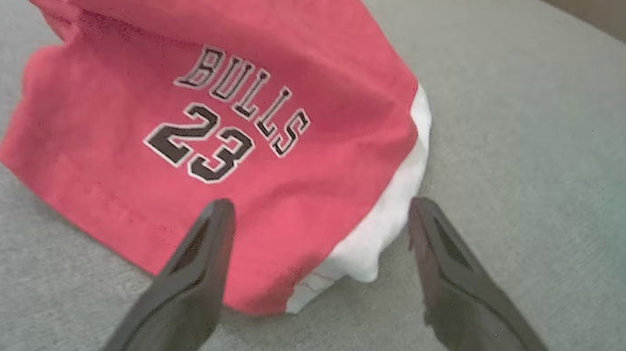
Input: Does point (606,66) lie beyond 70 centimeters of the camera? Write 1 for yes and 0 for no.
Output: 0
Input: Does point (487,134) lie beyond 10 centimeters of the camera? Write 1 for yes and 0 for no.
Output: 1
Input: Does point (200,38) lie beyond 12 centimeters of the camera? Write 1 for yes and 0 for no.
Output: 1
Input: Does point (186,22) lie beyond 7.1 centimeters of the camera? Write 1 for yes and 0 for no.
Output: 1
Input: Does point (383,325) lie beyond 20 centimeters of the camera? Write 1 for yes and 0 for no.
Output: 0
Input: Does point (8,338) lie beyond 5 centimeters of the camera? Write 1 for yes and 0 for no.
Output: 1
